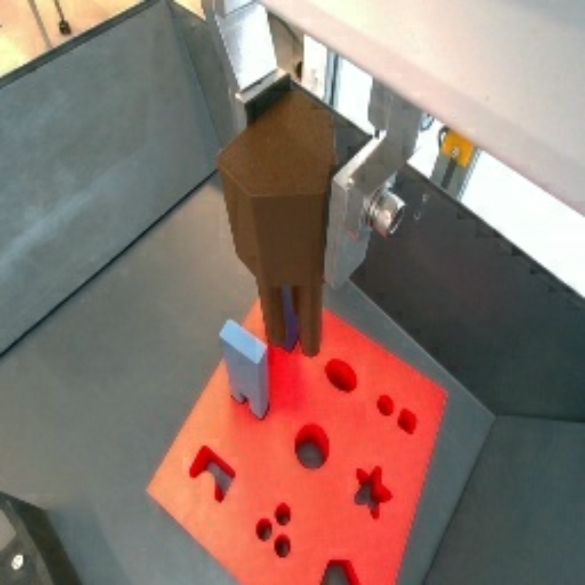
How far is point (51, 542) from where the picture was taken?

34.7 cm or so.

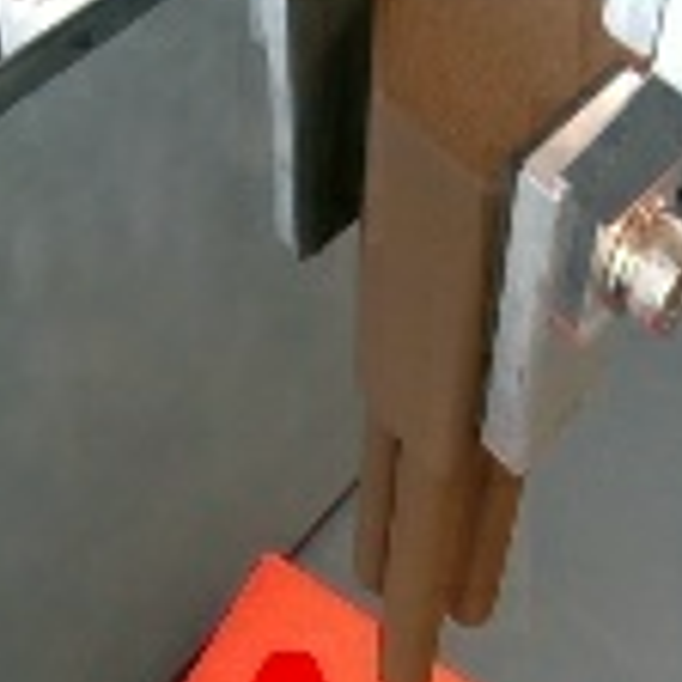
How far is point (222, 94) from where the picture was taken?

49.4 cm or so.

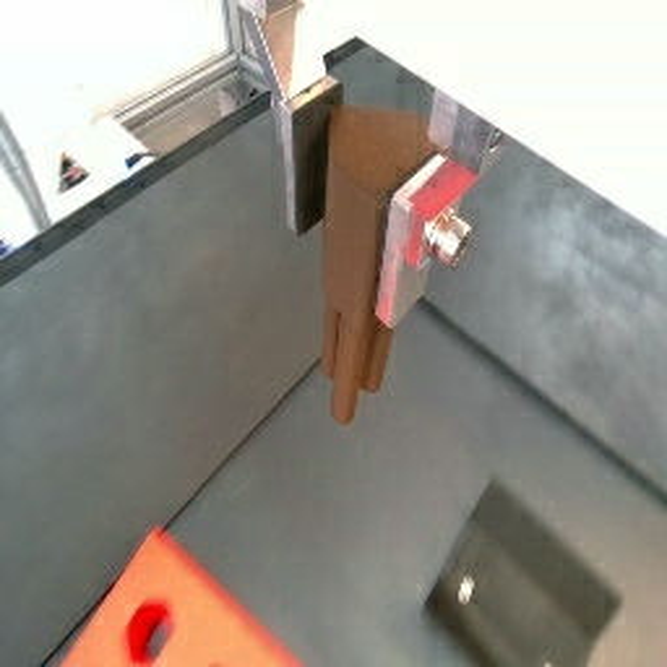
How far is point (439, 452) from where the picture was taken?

43.0 cm or so.

